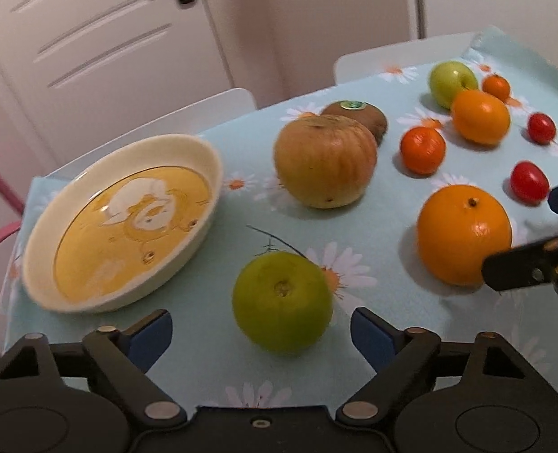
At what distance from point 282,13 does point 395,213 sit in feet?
3.09

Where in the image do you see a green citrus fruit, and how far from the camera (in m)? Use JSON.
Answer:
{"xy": [283, 302], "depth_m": 0.154}

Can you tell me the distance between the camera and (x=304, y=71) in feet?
3.25

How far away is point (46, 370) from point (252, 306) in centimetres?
10.2

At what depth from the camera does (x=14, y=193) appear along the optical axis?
16.15 inches

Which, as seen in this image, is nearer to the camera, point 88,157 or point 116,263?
point 116,263

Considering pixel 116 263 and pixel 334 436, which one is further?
pixel 116 263

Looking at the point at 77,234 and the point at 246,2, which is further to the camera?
the point at 246,2

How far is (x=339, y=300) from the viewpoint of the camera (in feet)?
0.65

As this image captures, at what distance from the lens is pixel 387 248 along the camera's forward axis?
0.21 m

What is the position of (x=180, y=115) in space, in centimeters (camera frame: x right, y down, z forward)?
(-10.8, -12.4, 34.7)

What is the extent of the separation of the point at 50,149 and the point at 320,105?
1.20 metres

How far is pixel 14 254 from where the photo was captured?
0.773ft

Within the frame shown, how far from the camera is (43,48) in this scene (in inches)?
32.52

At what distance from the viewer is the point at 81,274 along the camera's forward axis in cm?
24.7

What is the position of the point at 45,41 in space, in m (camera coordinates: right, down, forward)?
(-0.791, -0.654, 0.813)

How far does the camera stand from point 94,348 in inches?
3.13

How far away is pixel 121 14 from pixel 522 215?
120.6 cm
